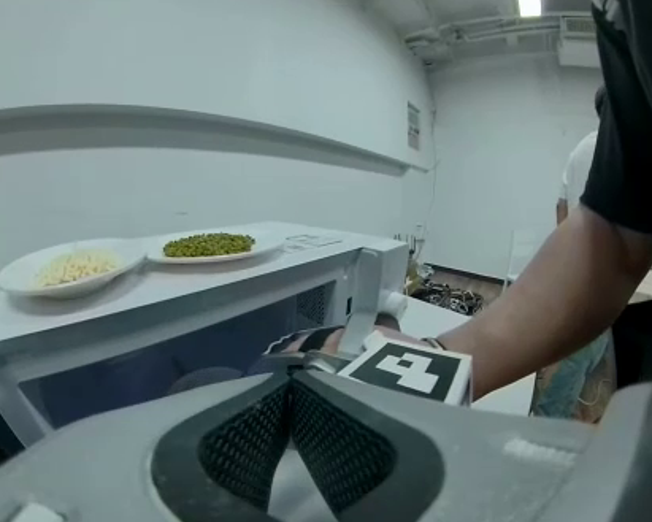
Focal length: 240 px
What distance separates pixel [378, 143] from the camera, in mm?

2142mm

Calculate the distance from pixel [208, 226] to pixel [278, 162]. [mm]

641mm

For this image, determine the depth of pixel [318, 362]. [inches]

6.2in

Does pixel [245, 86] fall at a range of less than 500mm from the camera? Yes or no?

No

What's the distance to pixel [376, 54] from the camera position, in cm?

189.4cm

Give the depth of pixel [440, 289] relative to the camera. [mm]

2415mm

